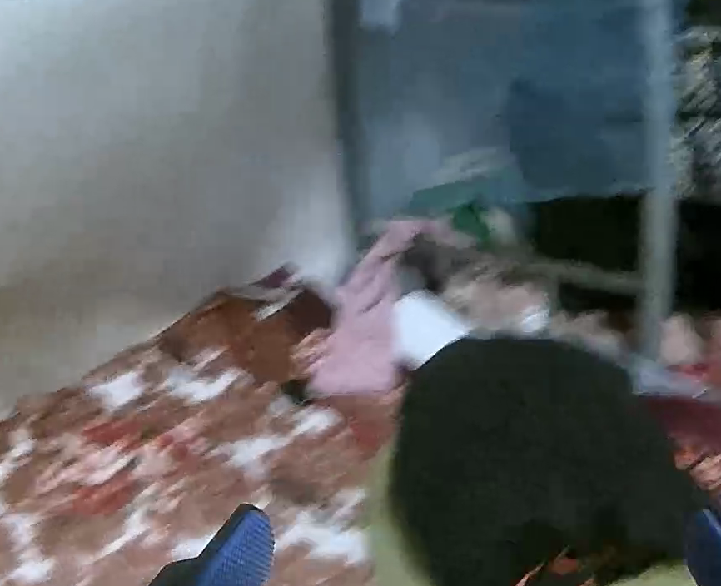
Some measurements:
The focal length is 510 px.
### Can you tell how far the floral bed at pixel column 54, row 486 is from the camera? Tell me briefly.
The camera is 81.2cm from the floral bed at pixel column 54, row 486.

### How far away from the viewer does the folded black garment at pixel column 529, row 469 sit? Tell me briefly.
Approximately 32.6cm.

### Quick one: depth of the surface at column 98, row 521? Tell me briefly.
Its depth is about 71.2cm.

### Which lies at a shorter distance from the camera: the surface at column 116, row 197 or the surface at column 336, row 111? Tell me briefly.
The surface at column 116, row 197 is closest.

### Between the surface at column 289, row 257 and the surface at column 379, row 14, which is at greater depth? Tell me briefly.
I think the surface at column 289, row 257.

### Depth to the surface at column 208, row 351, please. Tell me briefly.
About 113.8cm from the camera.

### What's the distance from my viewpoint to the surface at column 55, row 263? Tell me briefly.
About 100.3cm.

